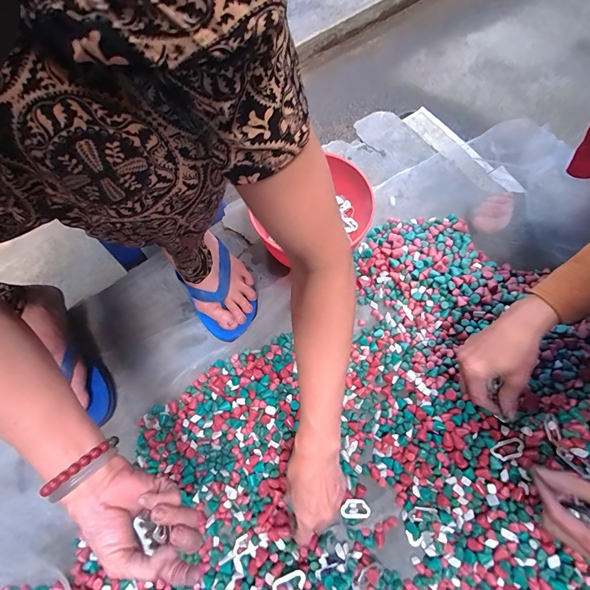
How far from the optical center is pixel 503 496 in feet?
1.27

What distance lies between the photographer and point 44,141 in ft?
0.46

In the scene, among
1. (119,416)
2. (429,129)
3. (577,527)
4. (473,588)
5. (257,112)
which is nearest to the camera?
(257,112)

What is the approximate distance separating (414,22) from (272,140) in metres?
1.09

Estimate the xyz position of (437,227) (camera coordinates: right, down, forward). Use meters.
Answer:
(0.249, -0.118, 0.563)

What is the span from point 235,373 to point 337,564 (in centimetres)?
27.4

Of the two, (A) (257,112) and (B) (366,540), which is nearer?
(A) (257,112)

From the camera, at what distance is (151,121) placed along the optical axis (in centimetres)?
15.0

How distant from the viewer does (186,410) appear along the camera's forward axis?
0.48 metres

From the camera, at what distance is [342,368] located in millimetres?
327

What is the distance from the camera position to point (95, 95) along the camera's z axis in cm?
13.5

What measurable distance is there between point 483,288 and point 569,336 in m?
0.13

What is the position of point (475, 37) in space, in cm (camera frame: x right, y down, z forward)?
(53.0, -75.7, 94.7)

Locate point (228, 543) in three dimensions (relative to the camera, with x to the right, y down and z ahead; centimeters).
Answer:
(-8.8, 33.2, 43.2)

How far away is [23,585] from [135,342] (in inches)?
13.01

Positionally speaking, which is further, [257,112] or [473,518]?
[473,518]

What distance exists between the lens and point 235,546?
16.72 inches

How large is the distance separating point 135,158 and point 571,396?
564mm

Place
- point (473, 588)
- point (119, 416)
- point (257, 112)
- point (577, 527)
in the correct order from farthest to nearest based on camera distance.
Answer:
point (119, 416)
point (473, 588)
point (577, 527)
point (257, 112)

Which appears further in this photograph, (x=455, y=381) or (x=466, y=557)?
(x=455, y=381)

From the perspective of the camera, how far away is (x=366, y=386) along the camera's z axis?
1.596 feet

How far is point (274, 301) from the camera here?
1.737 feet

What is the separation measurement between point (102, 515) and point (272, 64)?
0.38 metres
